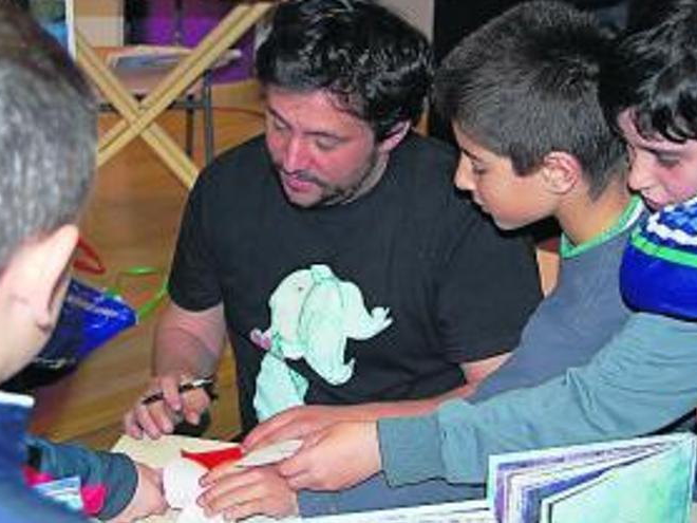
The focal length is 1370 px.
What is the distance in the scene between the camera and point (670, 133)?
1329 millimetres

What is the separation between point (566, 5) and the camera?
1.61 m

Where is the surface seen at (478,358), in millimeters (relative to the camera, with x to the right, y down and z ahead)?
(160, 119, 1681)

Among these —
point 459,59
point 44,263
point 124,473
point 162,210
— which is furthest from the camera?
point 162,210

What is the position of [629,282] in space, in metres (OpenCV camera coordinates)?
(0.24, 0.02, 1.17)

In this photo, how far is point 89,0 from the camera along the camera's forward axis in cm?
463

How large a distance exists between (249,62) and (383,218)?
3.27 meters

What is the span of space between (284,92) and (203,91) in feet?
8.44

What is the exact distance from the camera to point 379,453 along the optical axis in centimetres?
137

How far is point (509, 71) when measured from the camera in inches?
59.2

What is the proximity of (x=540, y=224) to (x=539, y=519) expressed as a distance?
2.43 feet

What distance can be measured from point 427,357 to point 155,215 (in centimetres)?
241

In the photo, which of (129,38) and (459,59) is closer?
(459,59)

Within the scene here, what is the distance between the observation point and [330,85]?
5.37 feet

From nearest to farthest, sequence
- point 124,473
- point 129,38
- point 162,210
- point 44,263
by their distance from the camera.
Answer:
point 44,263, point 124,473, point 162,210, point 129,38

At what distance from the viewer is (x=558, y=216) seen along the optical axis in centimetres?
151

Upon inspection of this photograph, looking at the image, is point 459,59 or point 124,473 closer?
point 124,473

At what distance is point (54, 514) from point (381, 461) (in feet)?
2.24

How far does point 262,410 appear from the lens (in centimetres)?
177

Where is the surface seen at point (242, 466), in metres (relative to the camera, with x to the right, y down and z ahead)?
(-0.11, 0.21, 1.37)

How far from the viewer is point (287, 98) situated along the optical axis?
5.42 feet

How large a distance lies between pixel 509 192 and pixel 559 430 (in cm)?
31

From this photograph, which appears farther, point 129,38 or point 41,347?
point 129,38
